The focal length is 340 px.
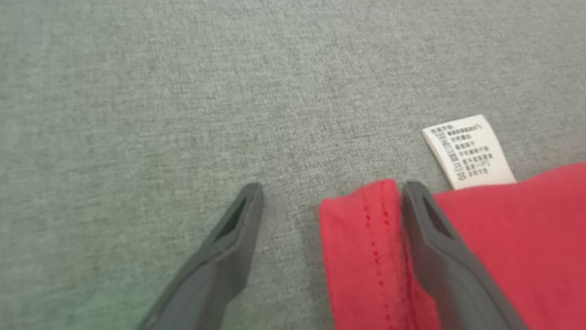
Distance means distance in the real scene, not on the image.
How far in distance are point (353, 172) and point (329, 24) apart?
6.6cm

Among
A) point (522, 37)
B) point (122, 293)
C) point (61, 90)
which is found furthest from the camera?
point (522, 37)

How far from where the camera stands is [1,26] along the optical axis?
0.118 metres

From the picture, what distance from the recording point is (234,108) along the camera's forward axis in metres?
0.115

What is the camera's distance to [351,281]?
9.2cm

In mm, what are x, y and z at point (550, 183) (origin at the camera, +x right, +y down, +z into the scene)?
(96, 6, 116)

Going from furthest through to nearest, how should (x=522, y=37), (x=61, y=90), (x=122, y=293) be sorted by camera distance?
1. (x=522, y=37)
2. (x=61, y=90)
3. (x=122, y=293)

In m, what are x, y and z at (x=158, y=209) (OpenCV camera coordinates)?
(-0.037, 0.012, 0.098)

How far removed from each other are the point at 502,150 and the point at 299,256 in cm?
8.9

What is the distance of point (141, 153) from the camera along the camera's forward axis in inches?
4.11

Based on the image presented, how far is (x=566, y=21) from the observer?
174 mm

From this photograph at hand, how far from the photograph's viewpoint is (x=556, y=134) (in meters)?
0.133

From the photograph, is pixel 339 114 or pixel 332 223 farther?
pixel 339 114

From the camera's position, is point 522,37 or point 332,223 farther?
point 522,37

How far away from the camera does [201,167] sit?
0.343ft

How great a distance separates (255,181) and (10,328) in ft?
0.223

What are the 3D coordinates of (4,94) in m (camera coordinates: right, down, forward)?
(-0.085, -0.021, 0.107)

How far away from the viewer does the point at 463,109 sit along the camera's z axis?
0.427 feet

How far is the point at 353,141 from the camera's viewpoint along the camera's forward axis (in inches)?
4.57

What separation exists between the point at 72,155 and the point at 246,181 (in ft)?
0.159

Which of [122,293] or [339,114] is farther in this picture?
[339,114]

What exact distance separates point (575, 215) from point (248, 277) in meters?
0.115
